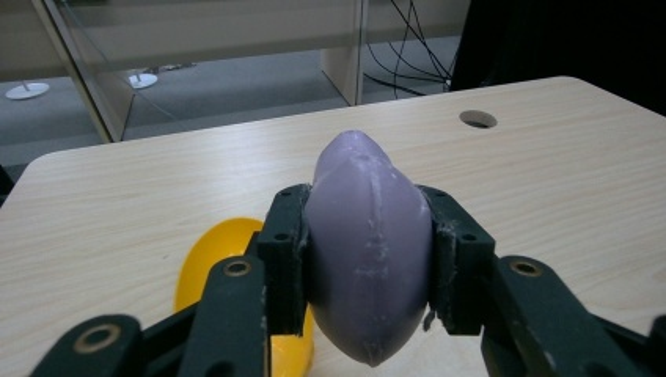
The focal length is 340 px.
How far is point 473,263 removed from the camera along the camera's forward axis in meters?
0.075

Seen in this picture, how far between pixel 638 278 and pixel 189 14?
1.794 m

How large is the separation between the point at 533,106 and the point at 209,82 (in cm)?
233.2

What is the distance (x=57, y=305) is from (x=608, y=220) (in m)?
0.501

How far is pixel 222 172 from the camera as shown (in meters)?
0.391

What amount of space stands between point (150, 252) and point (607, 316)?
377 mm

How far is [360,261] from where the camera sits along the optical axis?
7.3 centimetres

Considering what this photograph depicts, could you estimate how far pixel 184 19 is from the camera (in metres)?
1.562

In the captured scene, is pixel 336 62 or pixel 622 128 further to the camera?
pixel 336 62

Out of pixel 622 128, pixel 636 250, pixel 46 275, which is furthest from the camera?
pixel 622 128

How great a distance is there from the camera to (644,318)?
261mm

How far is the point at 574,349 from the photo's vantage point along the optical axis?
0.049m

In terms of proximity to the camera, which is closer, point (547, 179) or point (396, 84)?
point (547, 179)

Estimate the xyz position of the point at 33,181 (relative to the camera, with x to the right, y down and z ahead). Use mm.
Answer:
(-328, -8, 370)

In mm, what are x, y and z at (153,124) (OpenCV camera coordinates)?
(-1066, -379, 2009)

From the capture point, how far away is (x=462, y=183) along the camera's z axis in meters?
0.385

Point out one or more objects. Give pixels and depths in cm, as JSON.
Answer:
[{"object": "yellow dish", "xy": [201, 259], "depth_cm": 23.6}, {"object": "purple eggplant", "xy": [366, 252], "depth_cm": 7.3}]

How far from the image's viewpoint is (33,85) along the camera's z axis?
240.9 cm
